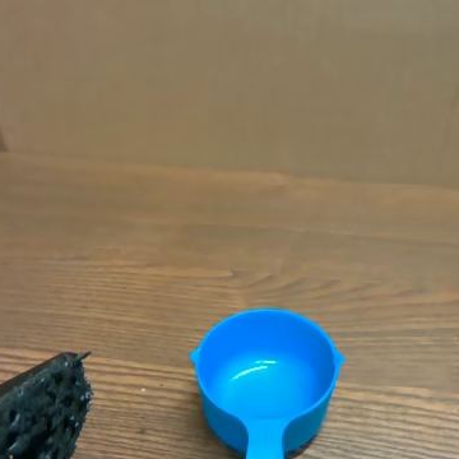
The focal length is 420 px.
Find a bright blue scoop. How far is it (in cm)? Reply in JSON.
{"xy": [268, 361], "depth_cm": 29.8}
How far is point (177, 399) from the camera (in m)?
0.279
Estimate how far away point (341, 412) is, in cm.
27.6
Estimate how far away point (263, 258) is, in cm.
42.7
